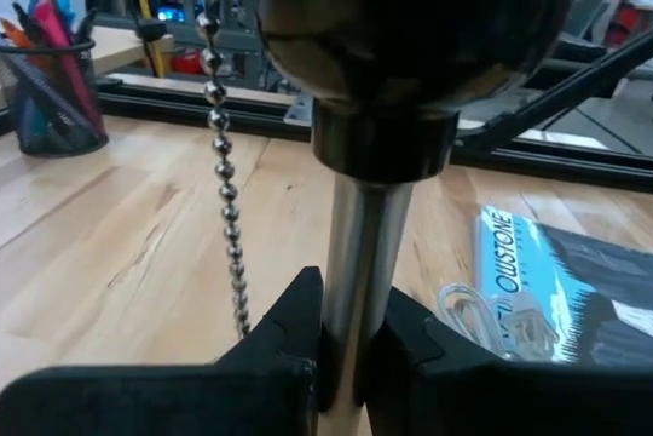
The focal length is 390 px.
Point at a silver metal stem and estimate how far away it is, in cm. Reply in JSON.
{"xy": [369, 205], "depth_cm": 6.1}
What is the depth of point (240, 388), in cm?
3.5
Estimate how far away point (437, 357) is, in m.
0.06
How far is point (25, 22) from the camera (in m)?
0.31
